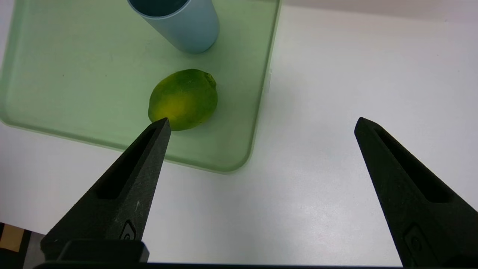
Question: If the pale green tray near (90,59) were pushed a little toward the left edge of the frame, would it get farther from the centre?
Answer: yes

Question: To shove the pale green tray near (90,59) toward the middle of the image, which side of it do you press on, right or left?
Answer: left

